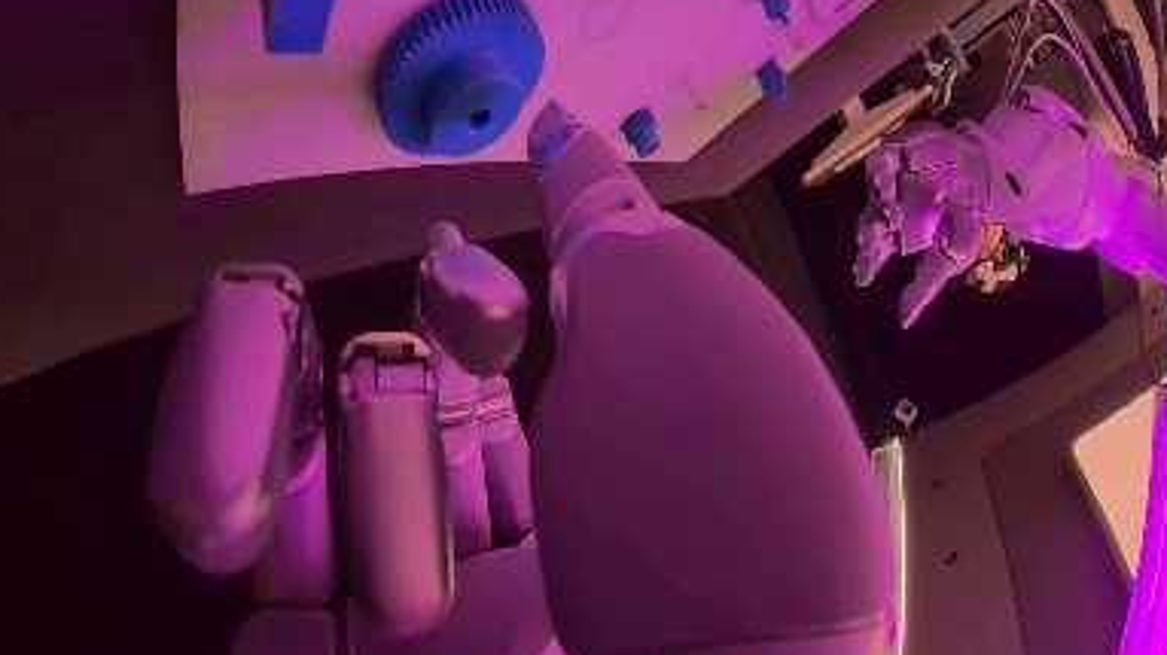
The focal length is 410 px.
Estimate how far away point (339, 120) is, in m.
0.129
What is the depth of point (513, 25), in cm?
11.9
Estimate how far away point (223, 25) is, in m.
0.074
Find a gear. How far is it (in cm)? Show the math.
Position in the image: (458, 71)
Edges: (396, 33), (520, 111)
Apparent size = sqrt((520 - 396)^2 + (111 - 33)^2) = 146 px
Real size ≈ 4.6 cm
Distance = focal length * real size / apparent size = 410 * 4.6 / 146 = 12.9 cm
